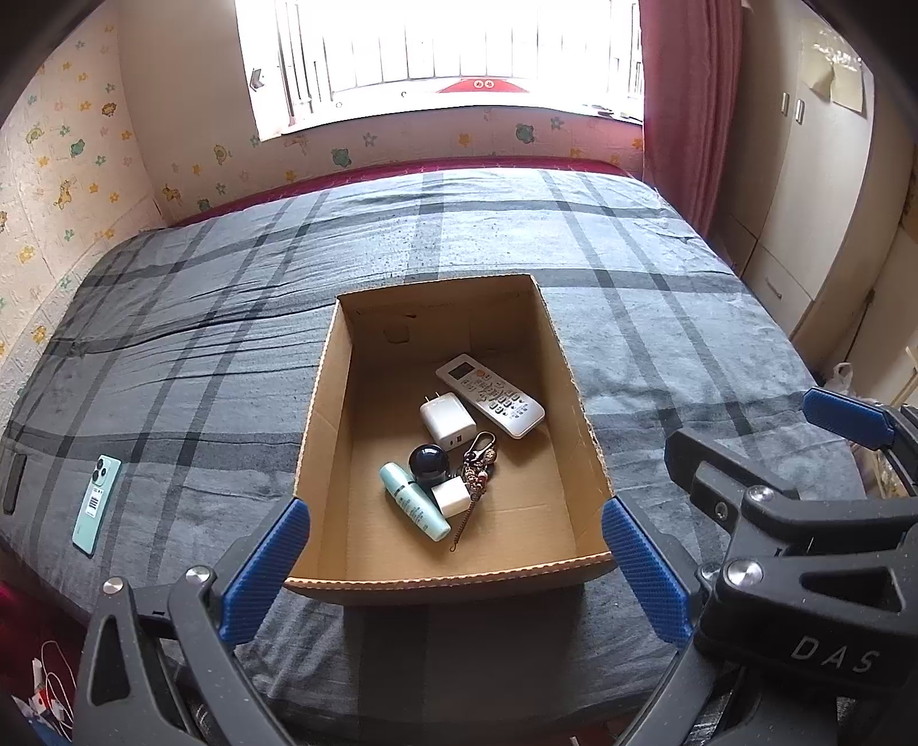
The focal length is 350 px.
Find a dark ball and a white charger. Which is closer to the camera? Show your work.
Dark ball: at (428, 462), depth ≈ 31.5 cm
White charger: at (447, 423), depth ≈ 35.0 cm
Depths: 31.5 < 35.0
Closer: dark ball
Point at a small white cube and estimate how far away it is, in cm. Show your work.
Location: (449, 497)
Edge pixels: (444, 481), (459, 513)
Apparent size = √((459 - 444)² + (513 - 481)²) = 35 px
Actual size ≈ 3.1 cm
Depth = focal length · actual size / apparent size = 350 · 3.1 / 35 = 31.0 cm
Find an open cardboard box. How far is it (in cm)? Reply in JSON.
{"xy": [321, 412], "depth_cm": 27.9}
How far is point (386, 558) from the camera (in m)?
0.29
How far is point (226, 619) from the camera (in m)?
0.06
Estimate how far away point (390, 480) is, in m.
0.32
